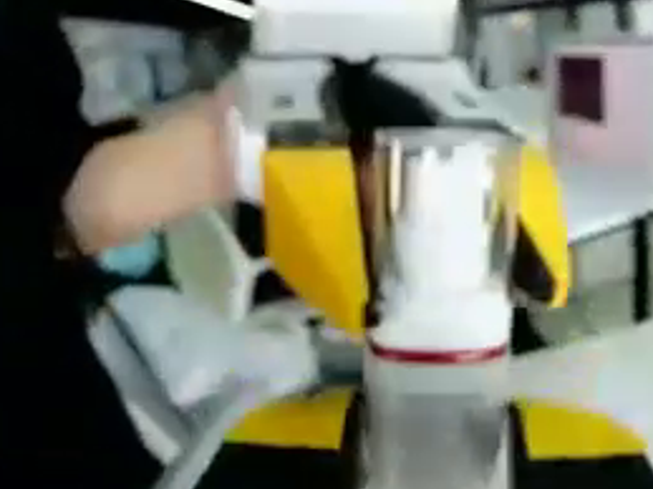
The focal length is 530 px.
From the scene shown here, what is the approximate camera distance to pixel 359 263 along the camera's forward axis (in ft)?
0.367

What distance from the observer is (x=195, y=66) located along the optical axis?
17.368ft

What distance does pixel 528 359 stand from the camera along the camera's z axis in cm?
64.2

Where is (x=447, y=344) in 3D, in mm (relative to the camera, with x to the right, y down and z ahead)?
(23, 20, 104)

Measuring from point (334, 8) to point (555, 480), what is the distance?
165 mm

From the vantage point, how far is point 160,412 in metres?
0.679

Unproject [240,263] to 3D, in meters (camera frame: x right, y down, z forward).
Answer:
(-0.279, 0.066, 1.731)

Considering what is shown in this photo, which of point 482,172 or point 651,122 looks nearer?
point 482,172

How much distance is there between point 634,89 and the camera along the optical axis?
67.0cm

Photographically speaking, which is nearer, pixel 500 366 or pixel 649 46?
pixel 500 366

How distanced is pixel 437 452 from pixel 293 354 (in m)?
0.771

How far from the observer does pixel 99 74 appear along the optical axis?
4905 millimetres

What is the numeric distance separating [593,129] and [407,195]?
832 millimetres

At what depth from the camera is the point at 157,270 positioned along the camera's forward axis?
0.834 meters

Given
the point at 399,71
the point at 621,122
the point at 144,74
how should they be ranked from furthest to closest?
the point at 144,74 → the point at 621,122 → the point at 399,71

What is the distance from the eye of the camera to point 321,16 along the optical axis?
0.182 meters

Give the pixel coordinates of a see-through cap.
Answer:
(437,197)

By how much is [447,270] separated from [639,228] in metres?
0.925
